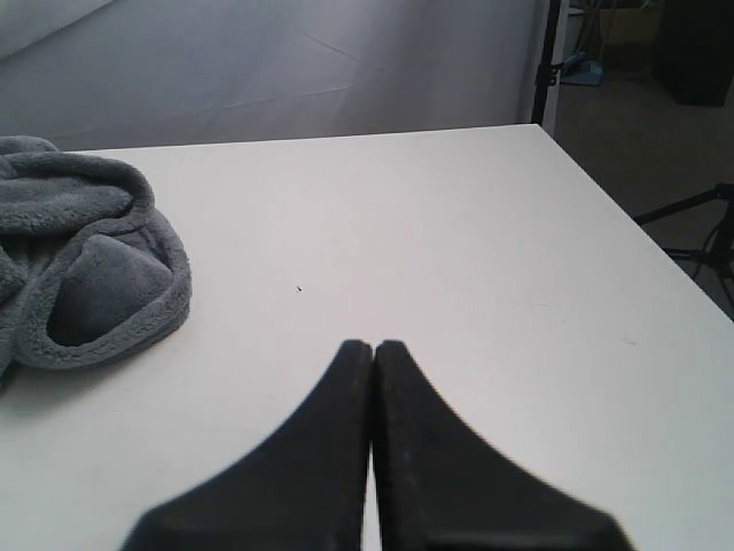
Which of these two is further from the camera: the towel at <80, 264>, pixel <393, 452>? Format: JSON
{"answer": "towel at <80, 264>"}
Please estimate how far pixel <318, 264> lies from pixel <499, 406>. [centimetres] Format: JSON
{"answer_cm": 19.0}
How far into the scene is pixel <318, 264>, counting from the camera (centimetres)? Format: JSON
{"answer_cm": 46.3}
